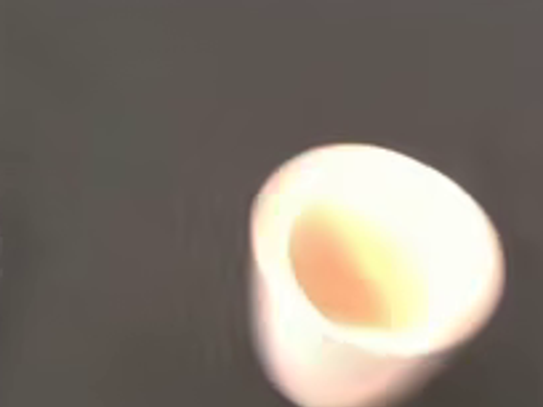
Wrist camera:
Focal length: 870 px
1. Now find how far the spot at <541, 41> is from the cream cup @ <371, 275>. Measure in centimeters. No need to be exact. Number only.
23
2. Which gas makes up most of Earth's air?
Nitrogen makes up most of Earth's air.
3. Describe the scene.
A pale, brightly lit object shaped like a cup stands out against a plain dark grey-brown background. Its inside glows yellow and orange. The picture is blurry and the brightest parts are washed out.
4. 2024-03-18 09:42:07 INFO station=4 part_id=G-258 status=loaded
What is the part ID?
G-258
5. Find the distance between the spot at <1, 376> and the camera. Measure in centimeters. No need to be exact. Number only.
36
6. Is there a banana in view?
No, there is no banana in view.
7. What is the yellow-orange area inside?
The yellow-orange area is inside the pale cup-shaped object.
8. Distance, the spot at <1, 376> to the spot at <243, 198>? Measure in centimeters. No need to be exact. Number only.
14
